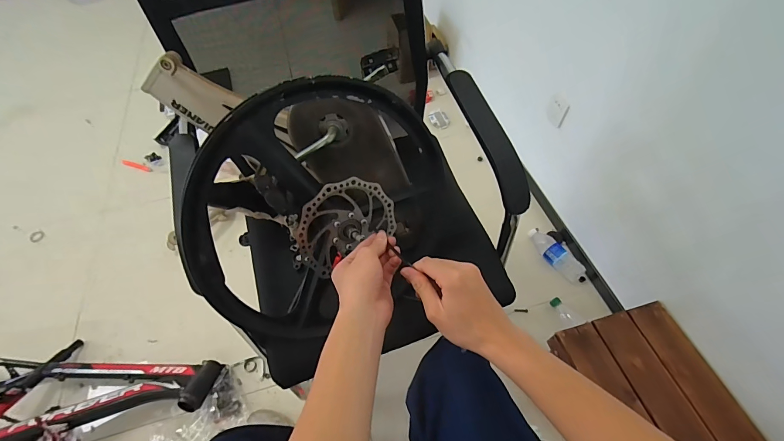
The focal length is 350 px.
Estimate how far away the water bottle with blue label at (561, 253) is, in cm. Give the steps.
Endpoints: (529, 231), (585, 280)
Real size ≈ 24.6 cm
Apparent size = √((585 - 529)² + (280 - 231)²) = 74 px
Distance from the camera = focal length · real size / apparent size = 350 · 24.6 / 74 = 116.4 cm
